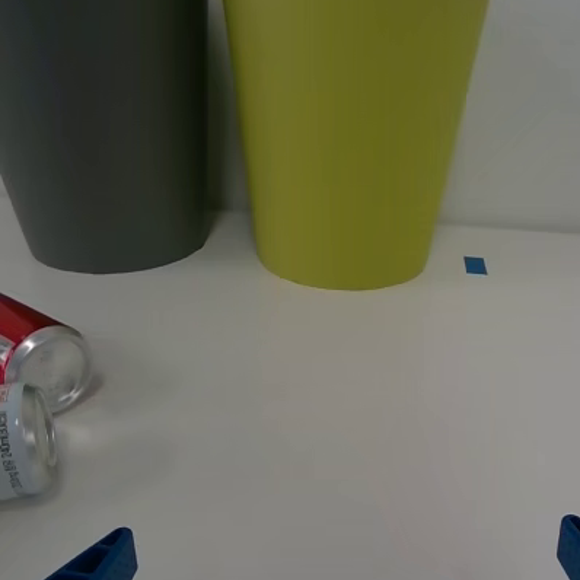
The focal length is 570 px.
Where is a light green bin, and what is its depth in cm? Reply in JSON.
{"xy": [356, 110], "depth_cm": 38.1}
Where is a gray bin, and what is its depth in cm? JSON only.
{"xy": [102, 102], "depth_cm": 39.0}
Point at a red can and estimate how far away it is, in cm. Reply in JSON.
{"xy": [37, 350], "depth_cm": 29.8}
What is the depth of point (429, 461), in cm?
31.1
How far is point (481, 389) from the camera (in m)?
0.367
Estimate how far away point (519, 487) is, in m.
0.298
